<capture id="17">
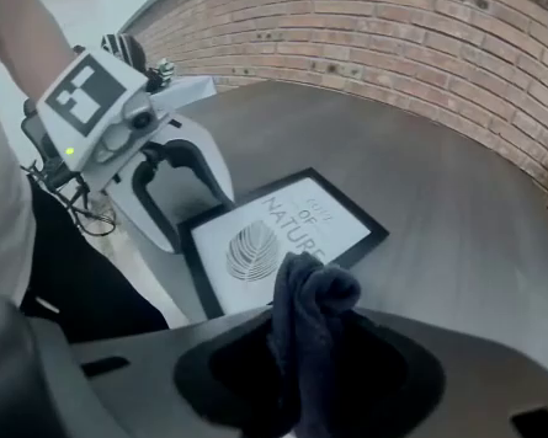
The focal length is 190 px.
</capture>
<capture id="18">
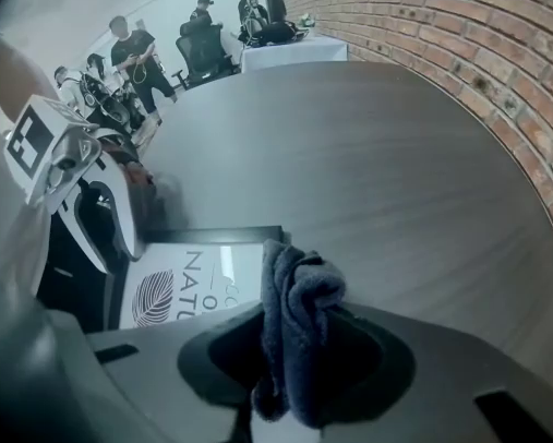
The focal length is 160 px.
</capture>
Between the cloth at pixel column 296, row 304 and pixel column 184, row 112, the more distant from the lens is pixel column 184, row 112.
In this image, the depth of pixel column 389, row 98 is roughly 248 mm.
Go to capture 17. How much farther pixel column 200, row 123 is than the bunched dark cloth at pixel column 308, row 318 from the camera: 374 mm.
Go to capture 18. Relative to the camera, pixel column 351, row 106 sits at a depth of 245 mm.
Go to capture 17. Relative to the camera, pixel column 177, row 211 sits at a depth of 254 mm.
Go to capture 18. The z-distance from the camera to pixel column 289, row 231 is 160 mm.
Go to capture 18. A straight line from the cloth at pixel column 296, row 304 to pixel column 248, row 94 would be 421 mm long.
